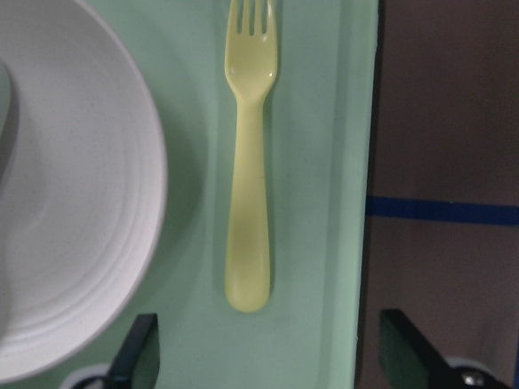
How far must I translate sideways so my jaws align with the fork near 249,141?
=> 0.6 centimetres to the left.
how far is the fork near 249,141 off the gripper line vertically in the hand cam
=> 7.0 centimetres up.
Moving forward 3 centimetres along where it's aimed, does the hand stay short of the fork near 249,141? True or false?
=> True.
